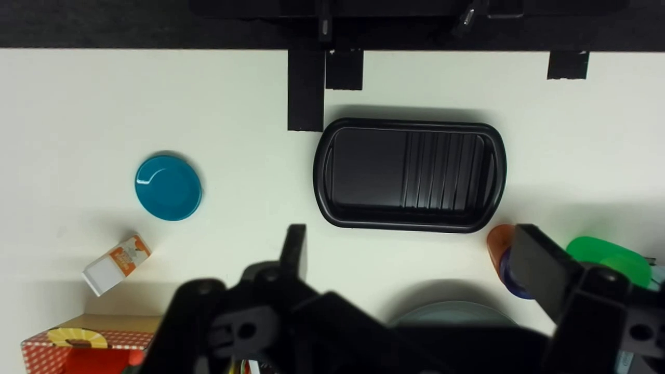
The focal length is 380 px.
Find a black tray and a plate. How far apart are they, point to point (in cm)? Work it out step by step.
Black tray: pixel (409, 174), depth ≈ 53.8 cm
Plate: pixel (167, 182), depth ≈ 56.2 cm
Offset in the image plane ≈ 35.2 cm
Depth offset = 56.2 − 53.8 = 2.4 cm
Distance = √(offset in the image plane² + depth offset²) = √(35.2² + 2.4²) = 35.3 cm
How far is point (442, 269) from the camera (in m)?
0.580
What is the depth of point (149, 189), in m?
0.566
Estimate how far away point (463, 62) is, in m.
0.496
